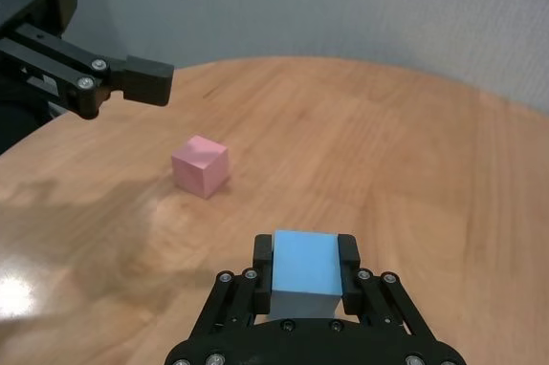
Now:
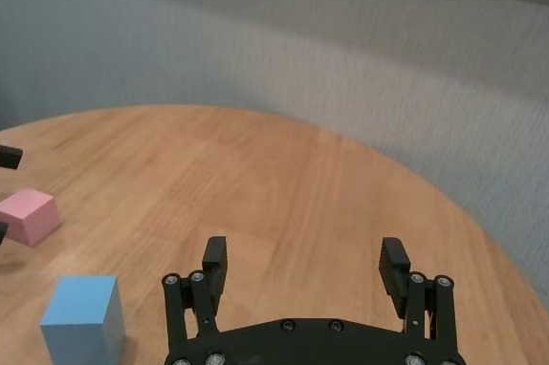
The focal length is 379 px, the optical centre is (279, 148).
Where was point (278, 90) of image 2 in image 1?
[431, 43]
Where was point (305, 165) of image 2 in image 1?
[474, 131]
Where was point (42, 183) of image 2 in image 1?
[200, 133]
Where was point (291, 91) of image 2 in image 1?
[447, 44]
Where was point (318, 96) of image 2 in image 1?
[482, 50]
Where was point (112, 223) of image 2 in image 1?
[280, 180]
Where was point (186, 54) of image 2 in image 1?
[320, 3]
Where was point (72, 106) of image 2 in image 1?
[187, 59]
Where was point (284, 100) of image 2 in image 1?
[436, 56]
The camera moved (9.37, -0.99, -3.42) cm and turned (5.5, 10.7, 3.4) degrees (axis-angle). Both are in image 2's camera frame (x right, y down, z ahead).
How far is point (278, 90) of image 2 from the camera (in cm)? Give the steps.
Match in image 1: (431, 43)
Lens distortion: small
Without the rotation = (431, 43) rotated by (-5.5, -10.7, -3.4) degrees = (347, 80)
Parallax in x = 347 − 278 = 69 px
Pixels from centre = 347 − 279 = 68 px
Depth = (focal length × move right − pixels from centre × move ahead) ÷ parallax = (379 × 9.37 − 68 × (-3.42)) ÷ 69 = (3551.23 − (-232.56)) ÷ 69 = 3783.79 ÷ 69 = 54.8 cm
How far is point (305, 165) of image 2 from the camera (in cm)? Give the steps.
Match in image 1: (474, 131)
Lens distortion: small
Without the rotation = (474, 131) rotated by (-5.5, -10.7, -3.4) degrees = (391, 159)
Parallax in x = 391 − 305 = 86 px
Pixels from centre = 391 − 279 = 112 px
Depth = (focal length × move right − pixels from centre × move ahead) ÷ parallax = (379 × 9.37 − 112 × (-3.42)) ÷ 86 = (3551.23 − (-383.04)) ÷ 86 = 3934.27 ÷ 86 = 45.7 cm
